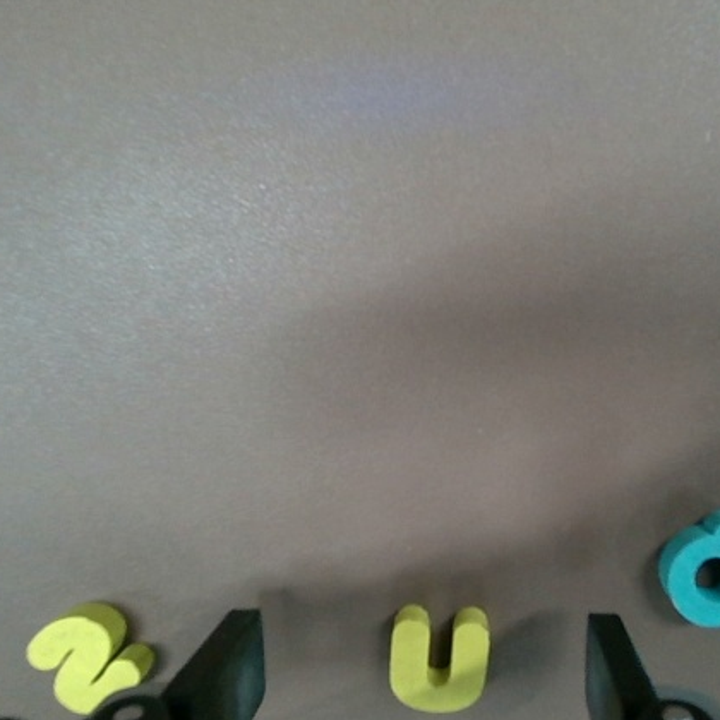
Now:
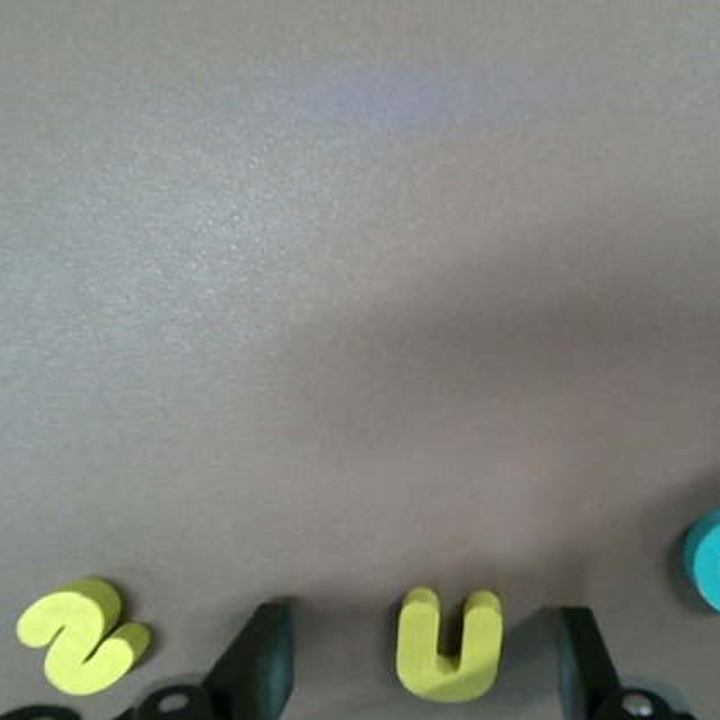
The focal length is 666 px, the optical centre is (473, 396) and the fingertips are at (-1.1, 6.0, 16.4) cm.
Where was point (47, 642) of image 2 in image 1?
[56, 664]
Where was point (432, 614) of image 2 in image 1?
[423, 630]
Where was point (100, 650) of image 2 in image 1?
[107, 671]
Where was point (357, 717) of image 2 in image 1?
out of view
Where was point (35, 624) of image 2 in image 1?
[44, 648]
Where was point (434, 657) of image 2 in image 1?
[425, 670]
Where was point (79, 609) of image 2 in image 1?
[87, 633]
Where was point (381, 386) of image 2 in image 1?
[373, 379]
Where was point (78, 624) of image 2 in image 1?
[85, 647]
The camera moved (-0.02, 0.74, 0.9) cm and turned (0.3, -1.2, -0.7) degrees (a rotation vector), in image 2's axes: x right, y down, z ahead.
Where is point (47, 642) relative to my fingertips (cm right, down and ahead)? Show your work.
Match in image 1: (56, 664)
Lens distortion: small
Corrected for the turn = (56, 664) rotated by (-0.3, 1.2, 0.7) degrees = (71, 660)
Disparity in x = 71 - 47 = 24 px
Pixels from centre = 71 - 473 = -402 px
Depth = (focal length * move right - pixels from centre * move ahead) / disparity = (666 * (-0.02) - (-402) * 0.9) / 24 = (-13.32 - (-361.8)) / 24 = 348.48 / 24 = 14.5 cm
Right of the camera = (x - centre x) * depth / focal length = (47 - 473) * 14.5 / 666 = -9.3 cm
Down from the camera = (y - centre y) * depth / focal length = (642 - 396) * 14.5 / 666 = 5.4 cm
Offset = (right, down, depth) - fingertips = (-9.3, 5.4, 14.5) - (-1.1, 6.0, 16.4) = (-8.2, -0.6, -1.9) cm
Is that point where the fingertips would close? no
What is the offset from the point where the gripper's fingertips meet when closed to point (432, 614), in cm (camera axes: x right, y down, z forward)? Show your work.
Match in image 1: (423, 630)
Lens distortion: small
Corrected for the turn = (423, 630) rotated by (-0.3, 1.2, 0.7) degrees = (434, 633)
Disparity in y = 633 - 614 = 19 px
Pixels from centre = 633 - 396 = 237 px
Depth = (focal length * move down - pixels from centre * move ahead) / disparity = (666 * 0.74 - 237 * 0.9) / 19 = (492.84 - 213.3) / 19 = 279.54 / 19 = 14.7 cm
Right of the camera = (x - centre x) * depth / focal length = (432 - 473) * 14.7 / 666 = -0.9 cm
Down from the camera = (y - centre y) * depth / focal length = (614 - 396) * 14.7 / 666 = 4.8 cm
Offset = (right, down, depth) - fingertips = (-0.9, 4.8, 14.7) - (-1.1, 6.0, 16.4) = (0.2, -1.2, -1.7) cm
Is that point where the fingertips would close? maybe
